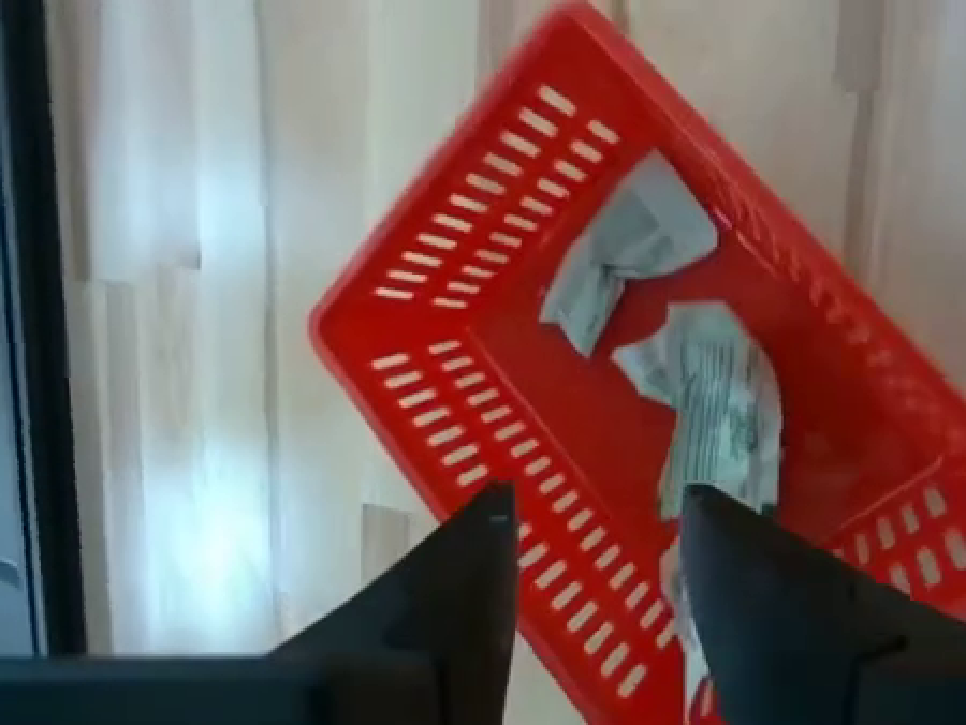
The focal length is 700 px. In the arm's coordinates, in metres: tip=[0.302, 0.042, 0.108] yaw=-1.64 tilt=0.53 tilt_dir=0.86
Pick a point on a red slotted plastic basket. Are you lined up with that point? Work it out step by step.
Red slotted plastic basket: at (469, 342)
Going straight down, the gripper lands at: (707, 454)
Offset right in the picture ~ -0.082 m
Offset up in the picture ~ 0.031 m
Picture right, in the arm's axes = (cos(yaw), sin(yaw)) = (cos(-1.64), sin(-1.64)) = (-0.069, -0.998)
Picture up, in the arm's axes = (-sin(yaw), cos(yaw)) = (0.998, -0.069)
Move = offset right * picture right + offset up * picture up = -0.082 * (-0.069, -0.998) + 0.031 * (0.998, -0.069) = (0.037, 0.080) m
Goal = tip + move = (0.302, 0.042) + (0.037, 0.080) = (0.339, 0.122) m
Length of the move = sqrt(0.037**2 + 0.080**2) = 0.088 m
Lined up (within 0.02 m)? 0.088 >= 0.02, so no
